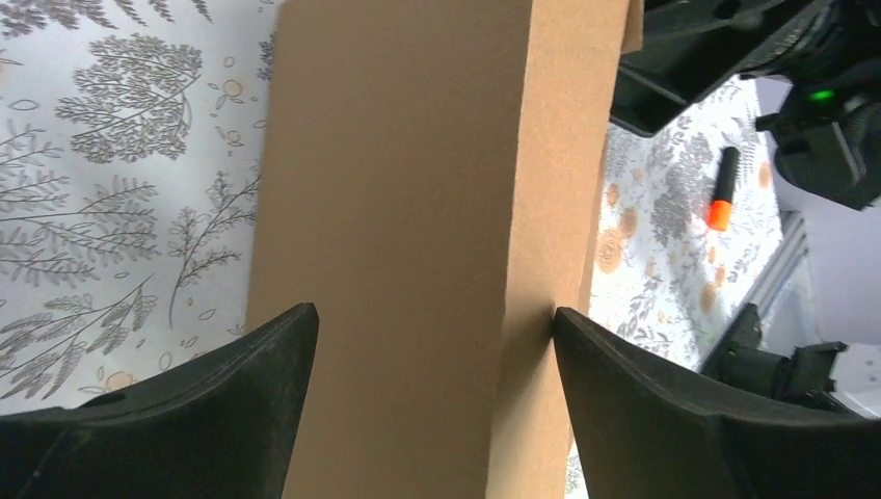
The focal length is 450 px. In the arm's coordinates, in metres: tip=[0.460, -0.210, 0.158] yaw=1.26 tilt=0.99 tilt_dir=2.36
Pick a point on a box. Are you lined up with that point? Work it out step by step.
Box: at (442, 98)
Going straight down, the gripper lands at: (435, 310)
Error right in the picture ≈ -0.006 m
Error up in the picture ≈ 0.066 m
Picture right, in the arm's axes = (cos(yaw), sin(yaw)) = (cos(1.26), sin(1.26)) = (0.306, 0.952)
Picture up, in the arm's axes = (-sin(yaw), cos(yaw)) = (-0.952, 0.306)
Move = error right × picture right + error up × picture up = -0.006 × (0.306, 0.952) + 0.066 × (-0.952, 0.306) = (-0.065, 0.014) m
New position = tip + move = (0.460, -0.210) + (-0.065, 0.014) = (0.395, -0.196) m
Distance to move = √((-0.065)² + 0.014²) = 0.066 m
Lined up (within 0.02 m)? 0.066 ≥ 0.02, so no
